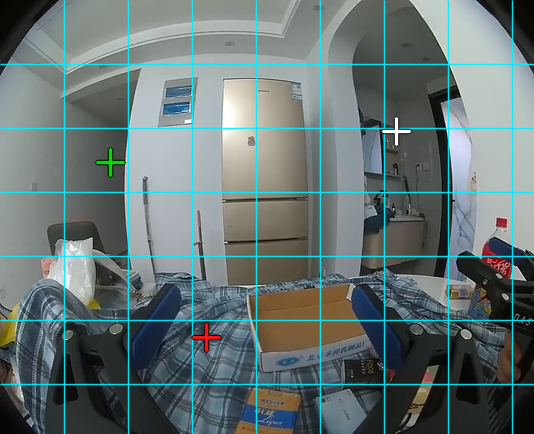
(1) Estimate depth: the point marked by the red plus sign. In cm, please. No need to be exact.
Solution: 31 cm.
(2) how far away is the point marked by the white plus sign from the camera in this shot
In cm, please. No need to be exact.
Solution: 185 cm.
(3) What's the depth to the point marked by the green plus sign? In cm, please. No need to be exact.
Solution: 263 cm.
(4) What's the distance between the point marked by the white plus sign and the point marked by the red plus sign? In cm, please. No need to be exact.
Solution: 257 cm.
